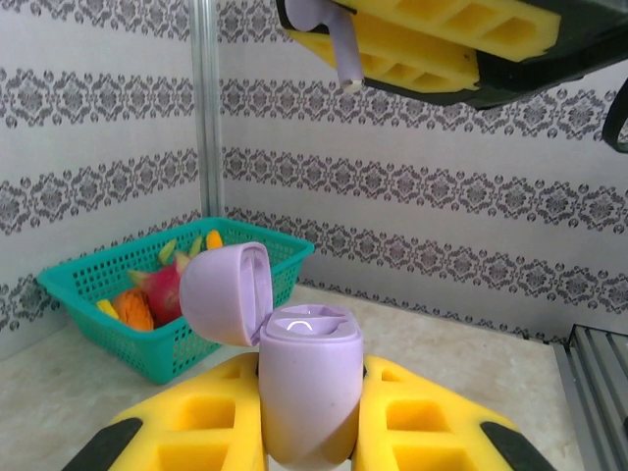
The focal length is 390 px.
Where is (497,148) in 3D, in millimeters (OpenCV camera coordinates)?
(302, -143, 610)

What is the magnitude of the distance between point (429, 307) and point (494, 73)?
67.8cm

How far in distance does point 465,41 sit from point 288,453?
98 mm

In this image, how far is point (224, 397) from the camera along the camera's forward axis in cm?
7.3

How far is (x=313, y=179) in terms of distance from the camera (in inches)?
29.91

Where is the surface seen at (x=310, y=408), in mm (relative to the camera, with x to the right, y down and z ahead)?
(1, 31, 69)

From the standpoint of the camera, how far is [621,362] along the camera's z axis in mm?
558

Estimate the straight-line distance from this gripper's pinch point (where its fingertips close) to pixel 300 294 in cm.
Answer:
62.7

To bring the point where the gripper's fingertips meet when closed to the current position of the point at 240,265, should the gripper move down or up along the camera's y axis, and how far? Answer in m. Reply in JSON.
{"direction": "up", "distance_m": 0.029}

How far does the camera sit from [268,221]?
83.5 centimetres

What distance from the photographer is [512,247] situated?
0.648m

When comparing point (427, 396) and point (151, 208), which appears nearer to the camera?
point (427, 396)

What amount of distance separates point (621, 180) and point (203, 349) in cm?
64.6

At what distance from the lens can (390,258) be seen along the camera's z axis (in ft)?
2.450

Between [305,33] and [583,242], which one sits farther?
[583,242]

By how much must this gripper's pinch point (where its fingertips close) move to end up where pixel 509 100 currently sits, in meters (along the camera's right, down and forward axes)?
(0.066, -0.080, 0.033)

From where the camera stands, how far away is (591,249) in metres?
0.600

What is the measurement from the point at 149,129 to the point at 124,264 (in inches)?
9.64

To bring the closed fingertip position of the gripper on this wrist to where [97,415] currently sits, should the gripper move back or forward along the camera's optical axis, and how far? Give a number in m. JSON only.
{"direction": "forward", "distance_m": 0.348}

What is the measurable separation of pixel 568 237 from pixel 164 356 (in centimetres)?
62.1

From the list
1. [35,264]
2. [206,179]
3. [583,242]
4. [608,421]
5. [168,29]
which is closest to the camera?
[608,421]

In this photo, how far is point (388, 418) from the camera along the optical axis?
71mm

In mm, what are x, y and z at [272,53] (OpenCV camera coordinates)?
(-65, -343, 711)

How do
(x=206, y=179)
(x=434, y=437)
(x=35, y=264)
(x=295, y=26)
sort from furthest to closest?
(x=206, y=179), (x=35, y=264), (x=295, y=26), (x=434, y=437)

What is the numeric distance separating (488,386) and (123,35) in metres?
0.747

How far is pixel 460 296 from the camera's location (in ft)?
2.337
